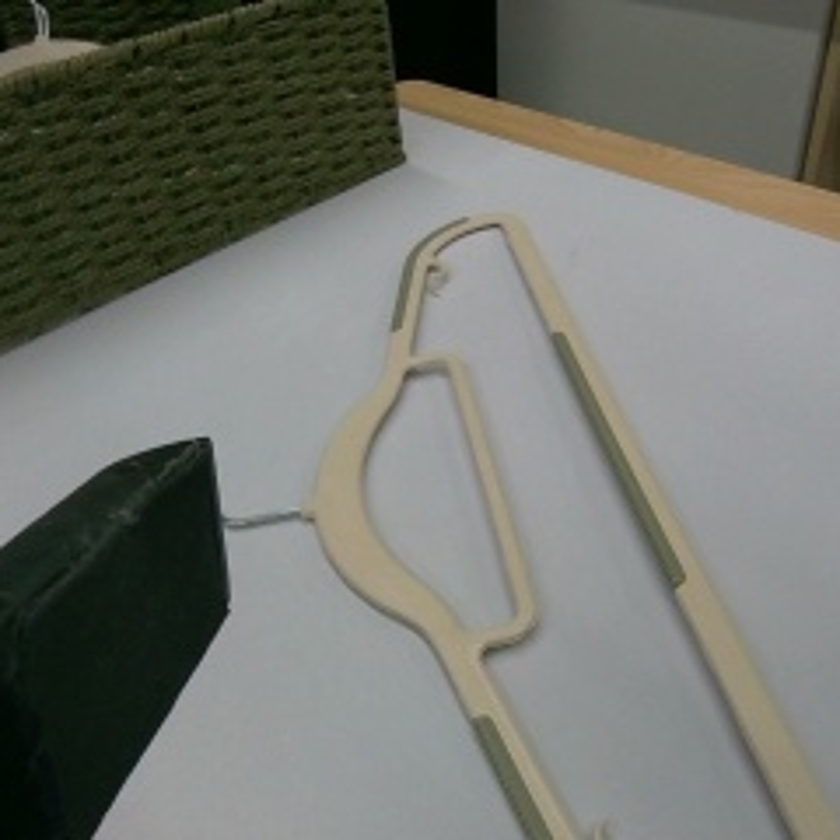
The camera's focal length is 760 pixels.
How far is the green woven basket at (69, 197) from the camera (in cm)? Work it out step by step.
Actual size ≈ 11.4 cm
Endpoints: (33, 75), (100, 303)
Apparent size = √((100 - 33)² + (303 - 75)²) = 238 px
Depth = focal length · actual size / apparent size = 760 · 11.4 / 238 = 36.4 cm
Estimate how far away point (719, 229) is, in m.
0.435
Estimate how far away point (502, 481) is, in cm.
30.0
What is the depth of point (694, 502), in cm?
28.6
